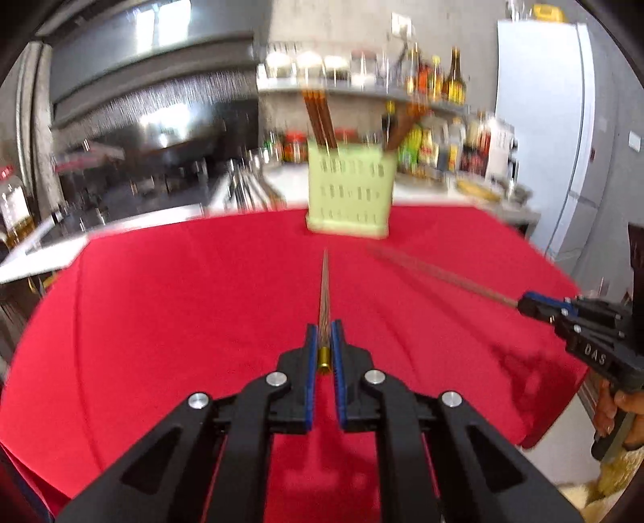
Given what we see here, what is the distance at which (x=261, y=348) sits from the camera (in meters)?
0.217

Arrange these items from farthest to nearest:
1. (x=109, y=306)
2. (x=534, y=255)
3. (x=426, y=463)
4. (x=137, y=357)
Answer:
(x=534, y=255), (x=109, y=306), (x=137, y=357), (x=426, y=463)

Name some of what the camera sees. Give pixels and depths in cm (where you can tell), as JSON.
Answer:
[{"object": "chopstick", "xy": [324, 290]}, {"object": "red cloth", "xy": [181, 322], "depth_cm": 23.3}]

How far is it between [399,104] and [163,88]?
86.6 centimetres

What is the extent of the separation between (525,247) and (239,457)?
589 millimetres

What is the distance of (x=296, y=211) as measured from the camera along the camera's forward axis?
18.07 inches

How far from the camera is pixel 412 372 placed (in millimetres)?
199

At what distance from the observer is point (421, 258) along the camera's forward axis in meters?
0.349

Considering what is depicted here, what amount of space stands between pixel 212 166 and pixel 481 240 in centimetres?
82.3

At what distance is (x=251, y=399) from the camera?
0.068 metres

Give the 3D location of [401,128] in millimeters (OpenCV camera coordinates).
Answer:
(108, -192, 281)

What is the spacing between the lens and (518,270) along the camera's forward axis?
33.3 centimetres

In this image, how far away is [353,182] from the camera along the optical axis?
363 mm

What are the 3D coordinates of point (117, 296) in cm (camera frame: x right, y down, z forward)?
(-27.6, 3.5, 25.2)

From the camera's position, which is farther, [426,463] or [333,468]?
[333,468]

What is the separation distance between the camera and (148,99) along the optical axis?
55.3 centimetres

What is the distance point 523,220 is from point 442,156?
0.407m

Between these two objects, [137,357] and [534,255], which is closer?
[137,357]
